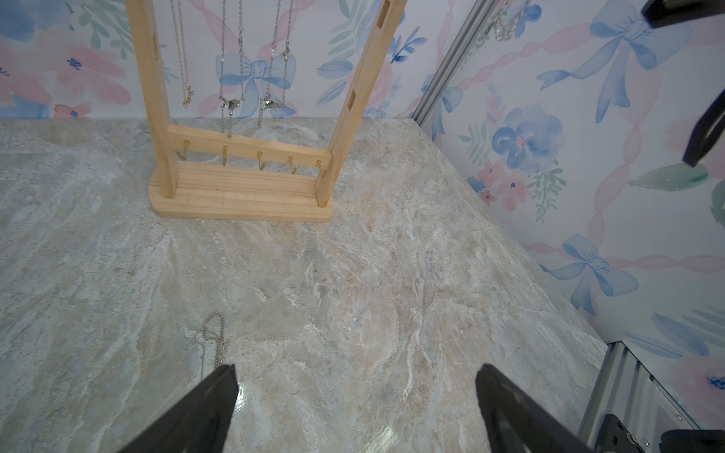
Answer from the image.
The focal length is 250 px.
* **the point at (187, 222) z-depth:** 0.332 m
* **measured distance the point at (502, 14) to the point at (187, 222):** 0.758 m
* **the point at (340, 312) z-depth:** 0.342 m
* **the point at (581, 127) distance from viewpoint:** 0.519 m
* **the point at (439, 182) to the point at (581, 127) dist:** 0.292 m
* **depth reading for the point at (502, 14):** 0.578 m
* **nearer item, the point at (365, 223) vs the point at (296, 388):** the point at (296, 388)
